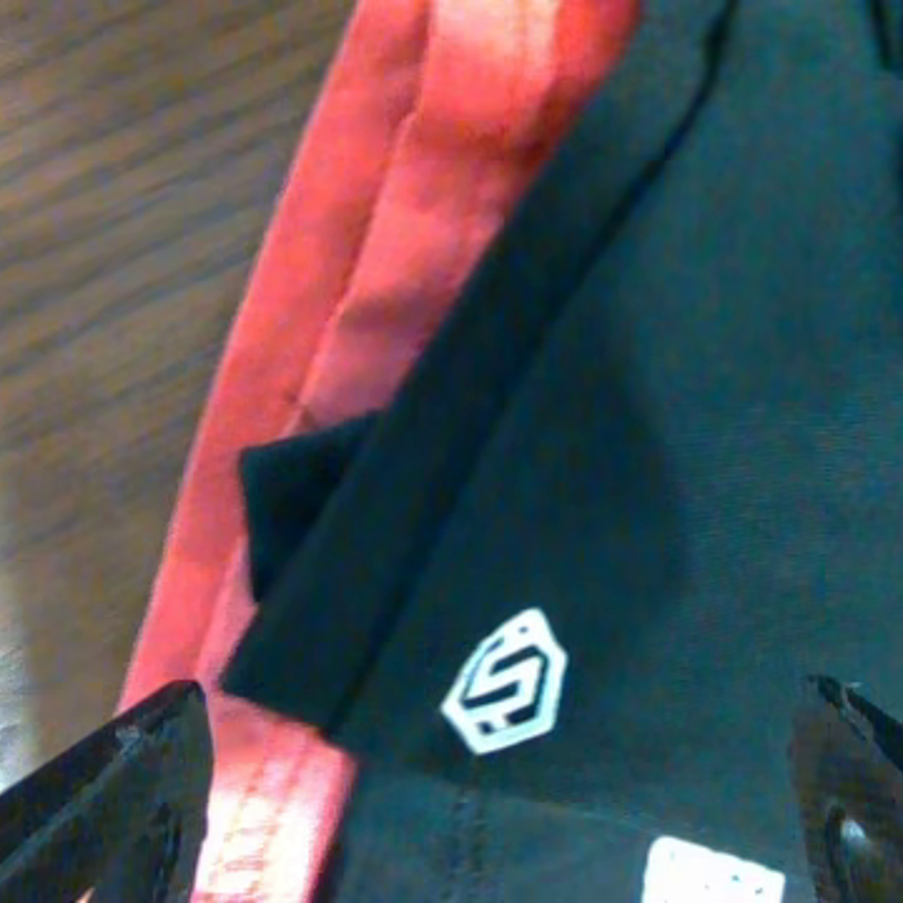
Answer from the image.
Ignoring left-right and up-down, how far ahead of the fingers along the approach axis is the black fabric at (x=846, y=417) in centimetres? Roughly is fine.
5 centimetres

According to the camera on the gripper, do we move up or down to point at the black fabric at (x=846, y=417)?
up

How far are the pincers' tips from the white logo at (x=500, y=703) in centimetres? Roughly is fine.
2 centimetres

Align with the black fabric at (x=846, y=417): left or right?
right

